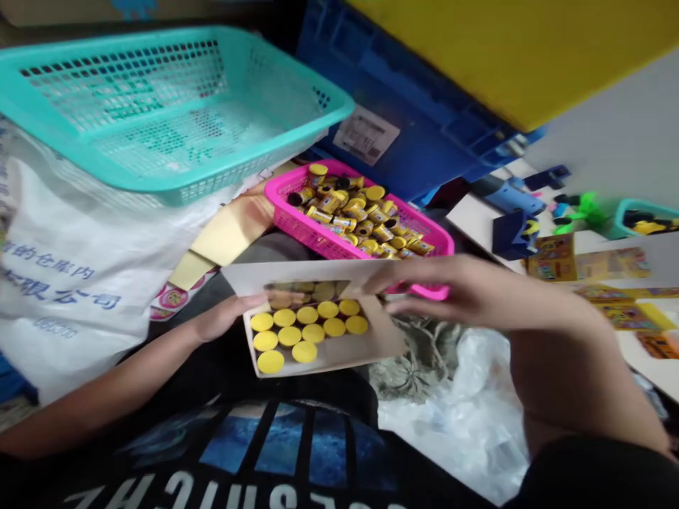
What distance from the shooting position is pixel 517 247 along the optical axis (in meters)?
0.597

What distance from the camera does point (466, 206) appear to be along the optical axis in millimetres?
667

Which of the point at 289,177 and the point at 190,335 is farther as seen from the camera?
the point at 289,177

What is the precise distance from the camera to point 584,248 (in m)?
0.636

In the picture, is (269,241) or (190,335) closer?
(190,335)

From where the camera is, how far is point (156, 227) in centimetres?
23.2

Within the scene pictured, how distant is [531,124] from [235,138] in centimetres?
39.4

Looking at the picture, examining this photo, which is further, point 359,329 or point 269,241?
point 269,241

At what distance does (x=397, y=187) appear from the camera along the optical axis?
0.527 meters

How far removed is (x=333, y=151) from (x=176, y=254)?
1.385 feet

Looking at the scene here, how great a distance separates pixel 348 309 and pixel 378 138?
40.4 centimetres

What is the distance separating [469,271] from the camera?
165 millimetres

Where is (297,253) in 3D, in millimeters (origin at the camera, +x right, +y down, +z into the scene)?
(-74, -3, 376)

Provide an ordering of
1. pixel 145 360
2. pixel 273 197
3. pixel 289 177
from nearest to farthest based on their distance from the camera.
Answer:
pixel 145 360
pixel 273 197
pixel 289 177

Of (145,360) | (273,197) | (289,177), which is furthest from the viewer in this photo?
(289,177)

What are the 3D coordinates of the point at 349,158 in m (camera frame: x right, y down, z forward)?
(0.019, -0.276, 0.494)

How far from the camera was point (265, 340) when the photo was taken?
0.923 feet

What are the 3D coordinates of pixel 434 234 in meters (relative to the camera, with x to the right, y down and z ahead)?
(0.196, -0.055, 0.513)

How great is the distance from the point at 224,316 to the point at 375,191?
1.207 feet

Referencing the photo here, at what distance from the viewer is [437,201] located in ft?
3.295

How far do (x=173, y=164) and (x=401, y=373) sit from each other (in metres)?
0.727

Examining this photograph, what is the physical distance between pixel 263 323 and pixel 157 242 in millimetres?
194

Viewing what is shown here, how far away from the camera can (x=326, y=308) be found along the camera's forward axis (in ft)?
1.072
